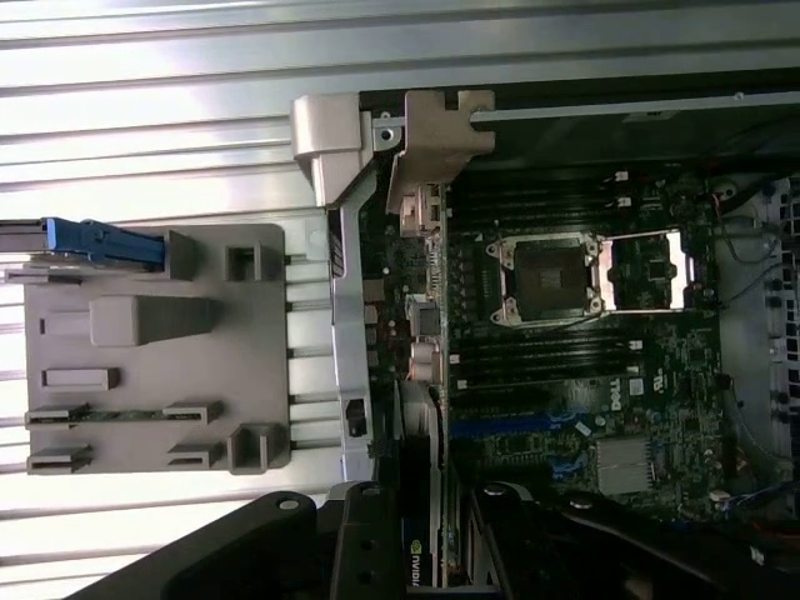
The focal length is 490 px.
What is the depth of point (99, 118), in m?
0.416
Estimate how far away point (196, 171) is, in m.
0.418
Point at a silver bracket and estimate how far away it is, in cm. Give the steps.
Location: (331, 134)
Opposite edges: (329, 95), (337, 201)
Size in the image = √((337 - 329)² + (201 - 95)²) = 106 px
Physical size ≈ 5.4 cm
Distance = focal length × physical size / size in the image = 490 × 5.4 / 106 = 25.0 cm
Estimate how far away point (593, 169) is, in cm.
40.2
